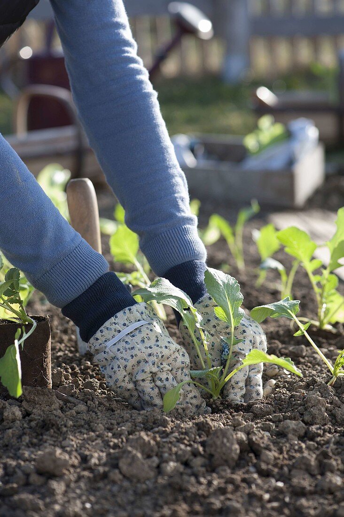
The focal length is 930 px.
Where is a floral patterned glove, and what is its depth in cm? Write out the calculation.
Location: (143, 360)
Edge pixels: (106, 321), (192, 411)
Apparent span = √((192 − 106)² + (411 − 321)²) = 124 px
True span ≈ 15.6 cm
Distance = focal length × true span ÷ apparent span = 930 × 15.6 ÷ 124 = 117.0 cm
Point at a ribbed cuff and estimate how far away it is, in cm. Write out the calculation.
Location: (72, 275)
Edge pixels: (45, 294), (99, 254)
Apparent span = √((99 − 45)² + (294 − 254)²) = 67 px
True span ≈ 8.6 cm
Distance = focal length × true span ÷ apparent span = 930 × 8.6 ÷ 67 = 119.4 cm
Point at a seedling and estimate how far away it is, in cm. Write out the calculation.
Location: (199, 336)
Edge pixels: (164, 278), (232, 375)
Apparent span = √((232 − 164)² + (375 − 278)²) = 118 px
True span ≈ 14.9 cm
Distance = focal length × true span ÷ apparent span = 930 × 14.9 ÷ 118 = 117.4 cm
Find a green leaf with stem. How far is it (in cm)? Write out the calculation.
Location: (225, 303)
Edge pixels: (220, 270), (225, 377)
Apparent span = √((225 − 220)² + (377 − 270)²) = 107 px
True span ≈ 13.5 cm
Distance = focal length × true span ÷ apparent span = 930 × 13.5 ÷ 107 = 117.3 cm
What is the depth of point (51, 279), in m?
1.171
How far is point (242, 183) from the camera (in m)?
2.601
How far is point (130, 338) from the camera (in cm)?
116.5
